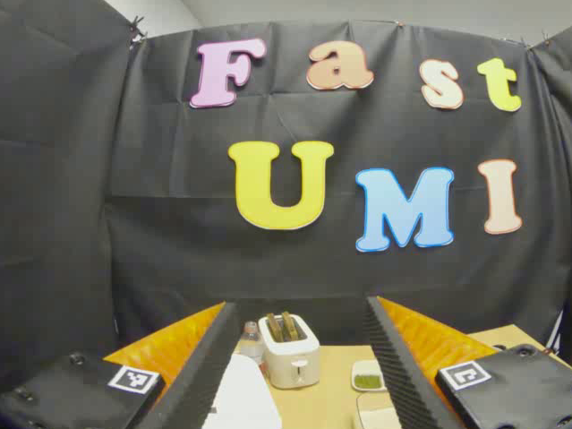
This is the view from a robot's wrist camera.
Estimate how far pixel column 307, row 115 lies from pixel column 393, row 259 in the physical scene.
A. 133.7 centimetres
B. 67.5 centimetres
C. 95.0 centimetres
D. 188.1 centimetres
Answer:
B. 67.5 centimetres
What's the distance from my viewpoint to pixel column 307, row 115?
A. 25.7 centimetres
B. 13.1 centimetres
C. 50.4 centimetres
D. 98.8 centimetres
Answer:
D. 98.8 centimetres
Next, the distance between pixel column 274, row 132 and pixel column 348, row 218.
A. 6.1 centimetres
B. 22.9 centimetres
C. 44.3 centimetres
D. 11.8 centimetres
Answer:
C. 44.3 centimetres
